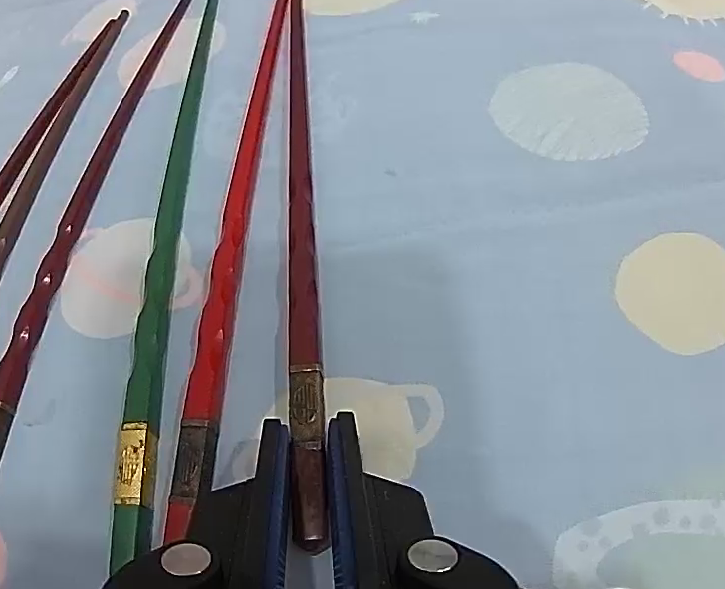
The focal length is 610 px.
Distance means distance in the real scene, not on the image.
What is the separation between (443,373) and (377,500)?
4.7cm

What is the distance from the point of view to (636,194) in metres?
0.15

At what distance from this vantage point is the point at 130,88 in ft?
0.71

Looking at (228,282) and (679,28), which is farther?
(679,28)

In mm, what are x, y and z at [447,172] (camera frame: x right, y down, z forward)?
(24, -33, 167)

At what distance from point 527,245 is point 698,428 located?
0.06m

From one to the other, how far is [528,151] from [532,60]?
4.5 cm

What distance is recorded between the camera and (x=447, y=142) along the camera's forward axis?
0.17 metres

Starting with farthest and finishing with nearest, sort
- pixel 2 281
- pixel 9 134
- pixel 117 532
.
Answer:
pixel 9 134 → pixel 2 281 → pixel 117 532

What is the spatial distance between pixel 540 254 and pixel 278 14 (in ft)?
0.49

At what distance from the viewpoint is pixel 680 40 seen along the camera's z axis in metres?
0.19

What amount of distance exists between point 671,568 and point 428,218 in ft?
0.34

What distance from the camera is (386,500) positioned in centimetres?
9.2

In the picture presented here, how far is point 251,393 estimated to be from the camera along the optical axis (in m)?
0.14

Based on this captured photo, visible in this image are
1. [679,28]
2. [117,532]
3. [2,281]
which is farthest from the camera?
[679,28]

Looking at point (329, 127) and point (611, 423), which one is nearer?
point (611, 423)

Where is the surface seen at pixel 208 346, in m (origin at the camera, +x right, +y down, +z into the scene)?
(-0.037, 0.013, 0.145)

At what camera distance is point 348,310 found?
148 millimetres

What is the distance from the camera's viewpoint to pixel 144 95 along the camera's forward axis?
213mm

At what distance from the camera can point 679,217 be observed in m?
0.15

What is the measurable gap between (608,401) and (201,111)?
0.516 feet

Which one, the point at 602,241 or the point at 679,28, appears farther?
the point at 679,28

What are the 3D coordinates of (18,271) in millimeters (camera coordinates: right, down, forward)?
(-108, -7, 173)
